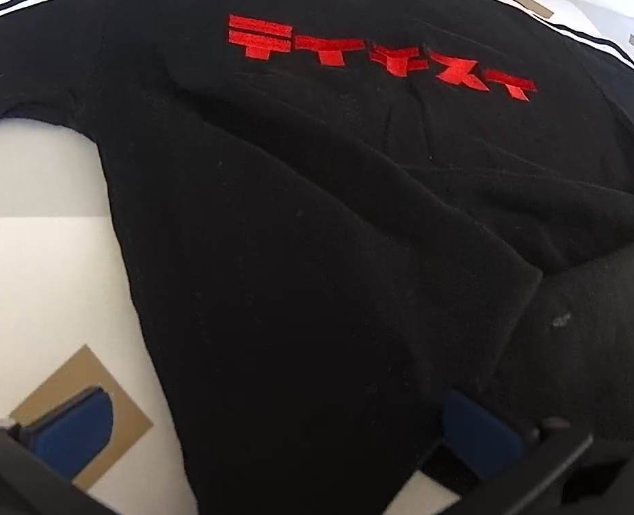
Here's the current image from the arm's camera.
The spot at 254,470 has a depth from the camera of 166 mm.
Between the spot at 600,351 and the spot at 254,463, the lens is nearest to the spot at 254,463.
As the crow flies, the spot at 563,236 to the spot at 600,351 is 71 mm.
